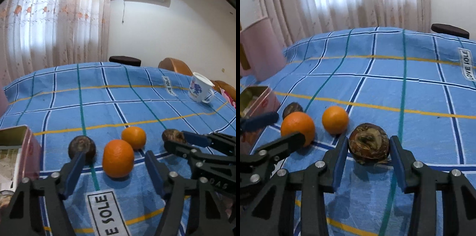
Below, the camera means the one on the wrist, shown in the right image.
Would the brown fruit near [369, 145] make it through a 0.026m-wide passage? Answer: Nope.
